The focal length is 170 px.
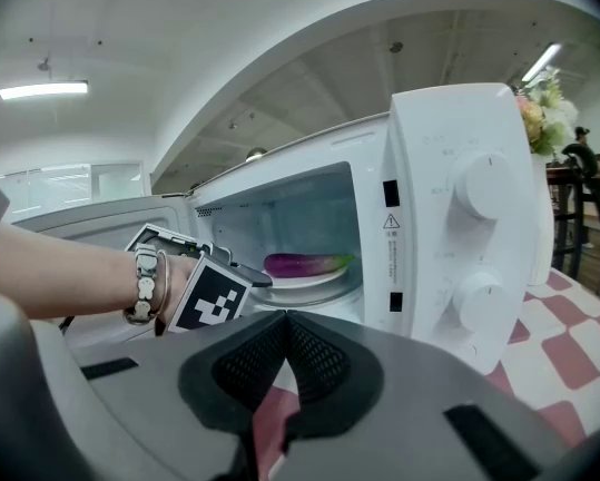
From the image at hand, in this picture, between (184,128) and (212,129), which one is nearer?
(184,128)

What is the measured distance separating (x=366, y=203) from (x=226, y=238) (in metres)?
0.325

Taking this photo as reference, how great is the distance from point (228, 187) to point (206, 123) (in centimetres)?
204.3

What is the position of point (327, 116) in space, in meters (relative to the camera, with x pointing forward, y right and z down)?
(3.305, 0.676, -2.849)

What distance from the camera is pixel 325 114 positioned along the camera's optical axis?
3.222 meters

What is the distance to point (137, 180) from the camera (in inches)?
85.61

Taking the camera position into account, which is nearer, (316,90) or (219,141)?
(316,90)

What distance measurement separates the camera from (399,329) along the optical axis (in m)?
0.153

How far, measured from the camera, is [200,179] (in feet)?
14.630

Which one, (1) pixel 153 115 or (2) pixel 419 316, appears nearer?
(2) pixel 419 316

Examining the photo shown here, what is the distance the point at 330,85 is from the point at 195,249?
360.7 cm

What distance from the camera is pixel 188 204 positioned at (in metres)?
0.281

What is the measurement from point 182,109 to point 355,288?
2.659 meters

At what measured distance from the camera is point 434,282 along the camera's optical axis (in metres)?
0.106

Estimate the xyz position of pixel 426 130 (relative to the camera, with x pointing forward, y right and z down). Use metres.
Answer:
(0.086, 0.087, -0.072)

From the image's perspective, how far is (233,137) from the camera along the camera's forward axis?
11.128 feet

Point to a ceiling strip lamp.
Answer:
(42,90)

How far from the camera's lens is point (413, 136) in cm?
9.1
